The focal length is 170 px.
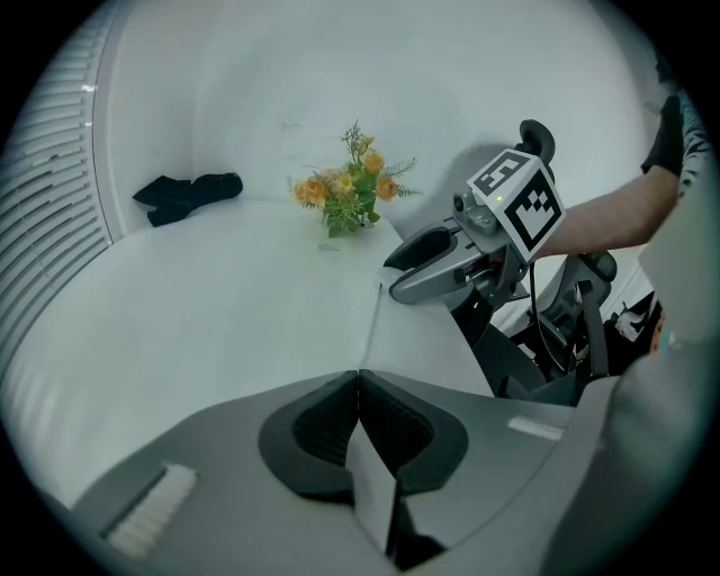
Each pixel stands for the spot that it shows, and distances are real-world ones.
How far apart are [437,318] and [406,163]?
43.4 centimetres

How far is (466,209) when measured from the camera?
0.477 feet

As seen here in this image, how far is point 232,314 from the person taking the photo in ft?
0.432

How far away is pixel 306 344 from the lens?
0.422ft

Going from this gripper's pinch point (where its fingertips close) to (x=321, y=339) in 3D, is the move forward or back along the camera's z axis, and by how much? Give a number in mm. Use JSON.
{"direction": "forward", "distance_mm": 26}

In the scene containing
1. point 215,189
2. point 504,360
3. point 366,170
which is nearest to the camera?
point 366,170

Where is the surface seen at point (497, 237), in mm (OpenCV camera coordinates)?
(116, -42, 117)

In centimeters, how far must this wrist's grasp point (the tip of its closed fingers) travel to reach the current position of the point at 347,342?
3.5

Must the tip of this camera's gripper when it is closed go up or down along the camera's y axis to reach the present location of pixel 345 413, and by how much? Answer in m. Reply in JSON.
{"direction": "down", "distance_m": 0.024}

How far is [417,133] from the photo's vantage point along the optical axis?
1.132ft

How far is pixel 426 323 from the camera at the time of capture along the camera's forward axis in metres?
0.174

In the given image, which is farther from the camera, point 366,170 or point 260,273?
point 366,170

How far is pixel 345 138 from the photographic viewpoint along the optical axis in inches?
9.46

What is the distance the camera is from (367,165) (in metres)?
0.245

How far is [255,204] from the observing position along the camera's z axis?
37.8 centimetres

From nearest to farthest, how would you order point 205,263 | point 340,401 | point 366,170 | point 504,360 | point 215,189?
1. point 340,401
2. point 205,263
3. point 366,170
4. point 215,189
5. point 504,360

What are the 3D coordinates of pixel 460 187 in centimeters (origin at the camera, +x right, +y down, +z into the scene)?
(31.1, -31.0, 43.7)

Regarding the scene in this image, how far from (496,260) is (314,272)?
0.639 feet

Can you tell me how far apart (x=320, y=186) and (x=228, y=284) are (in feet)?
0.638

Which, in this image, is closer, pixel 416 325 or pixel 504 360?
pixel 416 325

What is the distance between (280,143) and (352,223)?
1.051 feet

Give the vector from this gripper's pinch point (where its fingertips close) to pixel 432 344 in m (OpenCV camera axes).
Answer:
(0.062, 0.002, 0.042)

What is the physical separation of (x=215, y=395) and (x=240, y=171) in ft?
1.775

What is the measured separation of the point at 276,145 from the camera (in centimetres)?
33.8

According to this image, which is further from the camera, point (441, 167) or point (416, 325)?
point (441, 167)

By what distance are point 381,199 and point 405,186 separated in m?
0.243

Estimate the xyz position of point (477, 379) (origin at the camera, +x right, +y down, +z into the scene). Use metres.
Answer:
(0.108, 0.085, 0.127)
